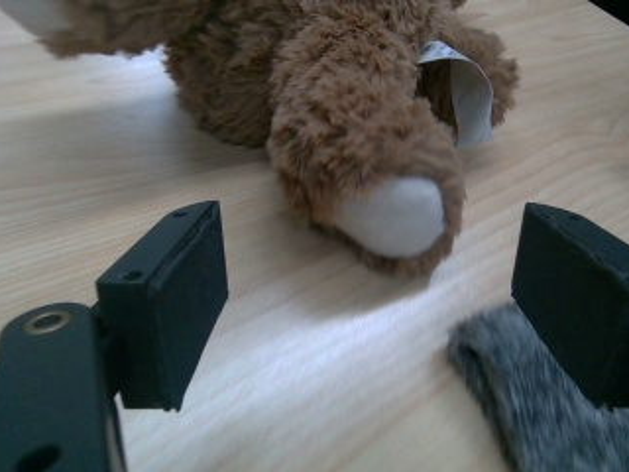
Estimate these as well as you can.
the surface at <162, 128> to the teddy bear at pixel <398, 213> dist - 14.1 cm.
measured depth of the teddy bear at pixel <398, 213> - 16.0 cm.
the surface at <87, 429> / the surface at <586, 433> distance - 16.2 cm.
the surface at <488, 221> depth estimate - 22.2 cm.
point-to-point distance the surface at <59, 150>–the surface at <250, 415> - 15.8 cm.
